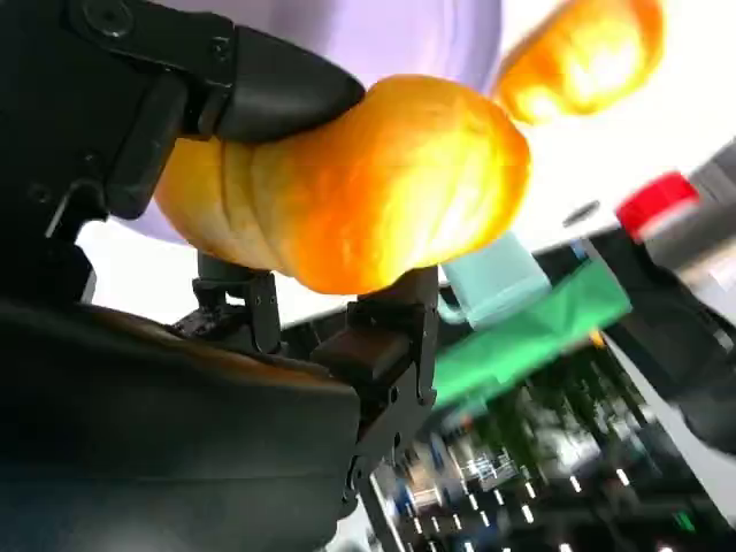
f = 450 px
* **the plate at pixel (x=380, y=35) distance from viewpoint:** 20.4 centimetres.
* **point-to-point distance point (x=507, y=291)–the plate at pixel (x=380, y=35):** 23.2 centimetres.
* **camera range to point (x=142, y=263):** 27.9 centimetres.
